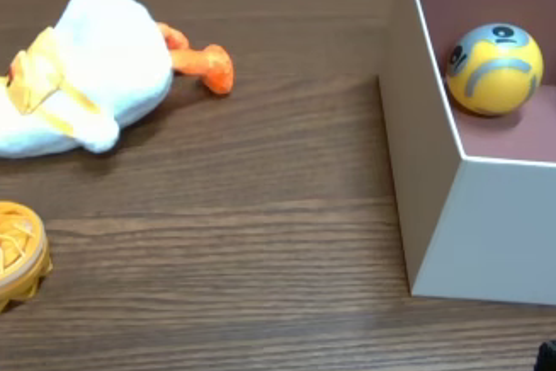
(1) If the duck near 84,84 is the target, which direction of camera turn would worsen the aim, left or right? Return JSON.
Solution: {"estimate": "right"}
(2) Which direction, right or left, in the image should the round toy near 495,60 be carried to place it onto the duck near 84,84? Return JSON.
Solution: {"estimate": "left"}
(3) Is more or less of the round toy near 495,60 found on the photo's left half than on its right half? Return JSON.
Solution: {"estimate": "less"}
